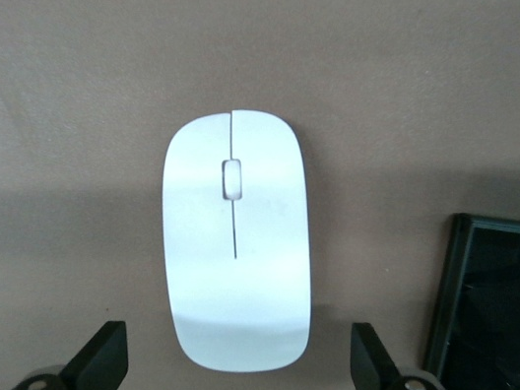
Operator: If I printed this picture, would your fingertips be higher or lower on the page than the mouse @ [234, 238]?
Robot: lower
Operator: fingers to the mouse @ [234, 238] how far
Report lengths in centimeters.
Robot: around 5.2 centimeters
